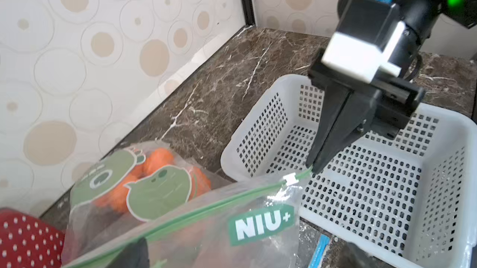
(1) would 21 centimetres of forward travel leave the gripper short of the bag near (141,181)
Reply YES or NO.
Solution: YES
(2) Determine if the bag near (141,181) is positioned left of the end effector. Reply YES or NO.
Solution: YES
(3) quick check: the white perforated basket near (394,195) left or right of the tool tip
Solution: right
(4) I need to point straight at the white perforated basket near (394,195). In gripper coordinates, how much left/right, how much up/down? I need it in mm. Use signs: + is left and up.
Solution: [-268, -231]
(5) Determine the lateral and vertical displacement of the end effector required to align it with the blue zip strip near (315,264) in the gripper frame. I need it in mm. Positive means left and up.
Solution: [-117, -293]
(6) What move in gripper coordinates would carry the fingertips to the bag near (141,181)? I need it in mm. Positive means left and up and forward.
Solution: [183, -225, 292]
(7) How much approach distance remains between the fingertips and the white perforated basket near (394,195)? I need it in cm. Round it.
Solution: 27
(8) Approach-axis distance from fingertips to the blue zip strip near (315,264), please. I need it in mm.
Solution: 190
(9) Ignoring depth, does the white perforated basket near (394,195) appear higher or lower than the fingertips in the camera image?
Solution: higher
